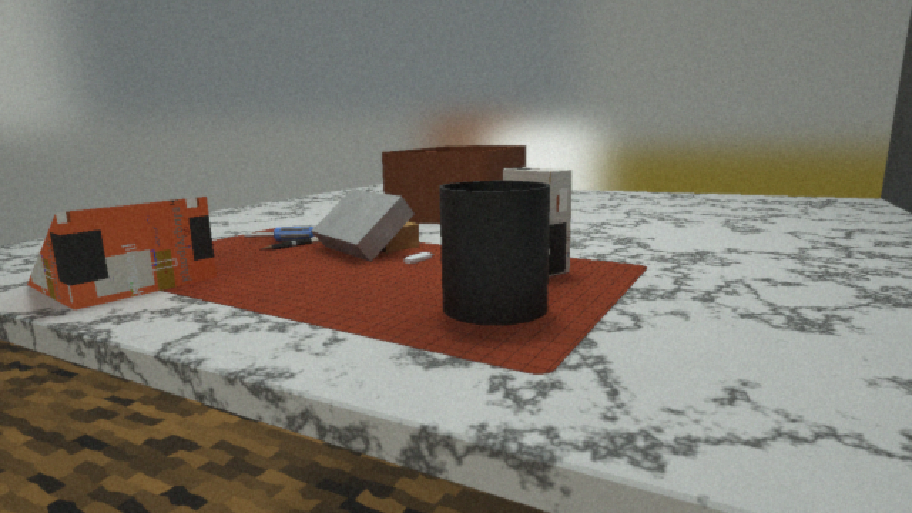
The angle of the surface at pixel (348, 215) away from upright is 52°.
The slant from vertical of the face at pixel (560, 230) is 0°.
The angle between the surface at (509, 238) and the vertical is 0°.
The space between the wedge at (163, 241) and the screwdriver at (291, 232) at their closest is 11.8 cm.
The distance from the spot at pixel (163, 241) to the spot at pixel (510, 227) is 34.5 cm.
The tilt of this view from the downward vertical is 77°.
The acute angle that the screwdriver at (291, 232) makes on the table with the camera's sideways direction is 5°.
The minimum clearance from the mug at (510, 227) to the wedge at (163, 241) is 26.2 cm.
